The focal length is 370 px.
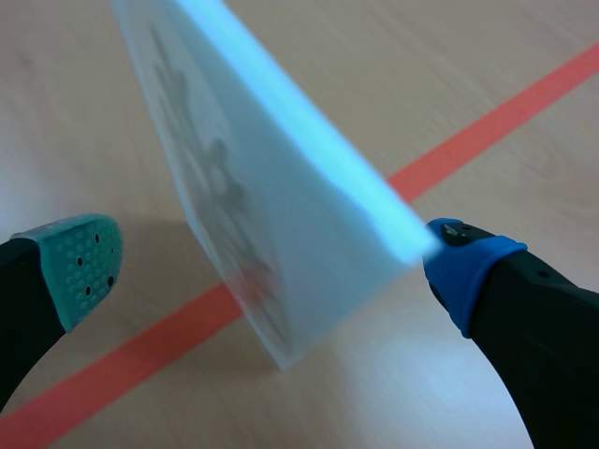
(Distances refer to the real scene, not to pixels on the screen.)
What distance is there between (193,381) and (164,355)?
0.72 inches

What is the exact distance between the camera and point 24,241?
0.082 meters

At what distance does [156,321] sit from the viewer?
0.177 meters

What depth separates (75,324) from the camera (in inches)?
3.68

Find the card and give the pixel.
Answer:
(254, 187)

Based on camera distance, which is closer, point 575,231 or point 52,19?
point 575,231

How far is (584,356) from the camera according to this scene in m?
0.061

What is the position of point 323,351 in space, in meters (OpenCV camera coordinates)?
(0.009, 0.062, 0.177)

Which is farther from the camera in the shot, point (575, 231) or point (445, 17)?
point (445, 17)

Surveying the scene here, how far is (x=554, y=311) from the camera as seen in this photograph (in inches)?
2.62

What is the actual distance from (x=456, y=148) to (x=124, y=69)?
231 mm

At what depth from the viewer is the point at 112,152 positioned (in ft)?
0.716

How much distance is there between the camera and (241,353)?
6.82 inches

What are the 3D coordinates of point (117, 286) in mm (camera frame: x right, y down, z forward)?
(-94, 32, 182)

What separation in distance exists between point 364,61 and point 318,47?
3.6 centimetres

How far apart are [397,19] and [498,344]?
0.950 ft

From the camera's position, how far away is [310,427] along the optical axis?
162 millimetres

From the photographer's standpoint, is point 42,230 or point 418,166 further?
point 418,166
